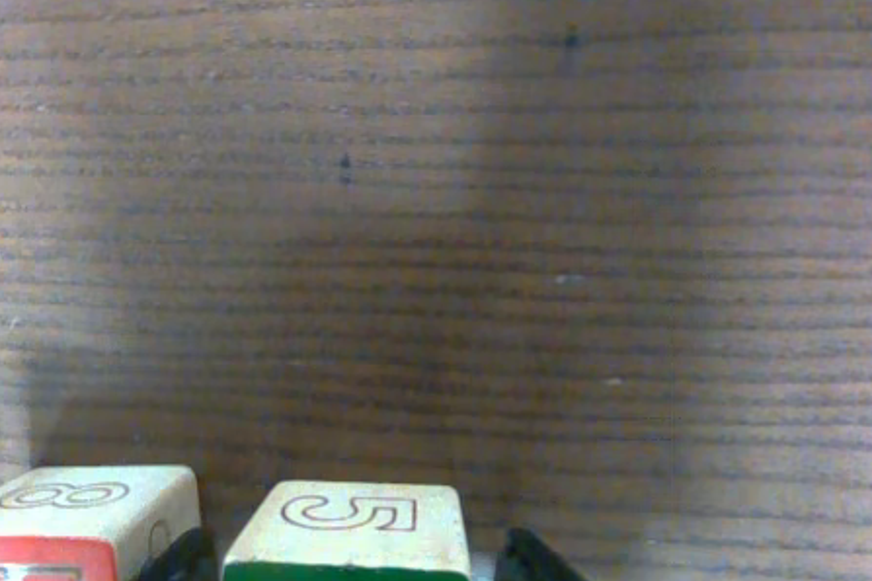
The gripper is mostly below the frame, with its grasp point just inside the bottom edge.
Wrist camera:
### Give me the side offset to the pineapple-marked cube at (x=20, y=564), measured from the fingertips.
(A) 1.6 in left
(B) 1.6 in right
(A)

